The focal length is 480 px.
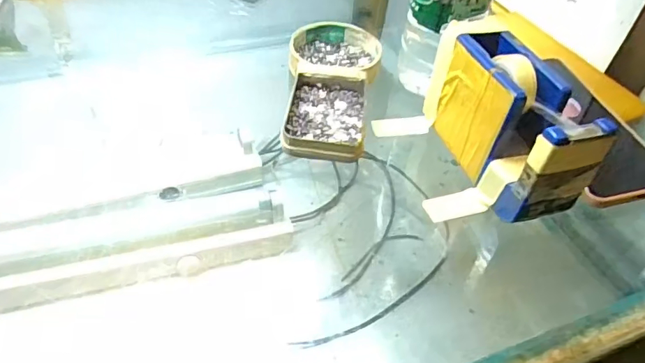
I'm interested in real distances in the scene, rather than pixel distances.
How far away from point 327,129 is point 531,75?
14.8 centimetres

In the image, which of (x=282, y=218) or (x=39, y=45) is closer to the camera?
(x=282, y=218)

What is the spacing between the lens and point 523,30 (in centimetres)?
53.0

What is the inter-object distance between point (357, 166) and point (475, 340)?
24.0cm

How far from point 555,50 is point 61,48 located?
0.631 metres

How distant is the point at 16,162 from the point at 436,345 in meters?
0.864

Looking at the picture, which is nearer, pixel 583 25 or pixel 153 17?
pixel 583 25

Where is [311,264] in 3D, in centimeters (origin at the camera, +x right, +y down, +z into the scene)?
(-1.1, 8.6, 49.6)

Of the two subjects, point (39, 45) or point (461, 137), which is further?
point (39, 45)

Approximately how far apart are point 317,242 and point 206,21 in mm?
445

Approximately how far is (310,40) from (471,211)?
234mm

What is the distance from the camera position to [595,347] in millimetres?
271

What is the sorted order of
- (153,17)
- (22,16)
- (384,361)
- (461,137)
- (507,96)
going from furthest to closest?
(153,17), (22,16), (384,361), (461,137), (507,96)

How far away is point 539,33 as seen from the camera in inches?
20.28

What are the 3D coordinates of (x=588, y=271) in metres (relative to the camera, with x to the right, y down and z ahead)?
(0.284, 0.096, 0.516)

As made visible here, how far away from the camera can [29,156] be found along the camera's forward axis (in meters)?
0.936

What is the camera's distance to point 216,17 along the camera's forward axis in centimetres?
76.8

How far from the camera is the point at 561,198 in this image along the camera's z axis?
30.9cm

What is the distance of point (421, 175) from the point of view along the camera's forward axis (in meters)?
0.647

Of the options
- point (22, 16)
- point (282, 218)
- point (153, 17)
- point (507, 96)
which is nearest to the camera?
point (507, 96)

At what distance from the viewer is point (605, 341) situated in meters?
0.275

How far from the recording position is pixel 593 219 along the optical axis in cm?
54.4

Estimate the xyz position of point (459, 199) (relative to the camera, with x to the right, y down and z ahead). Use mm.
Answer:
(95, 13, 335)
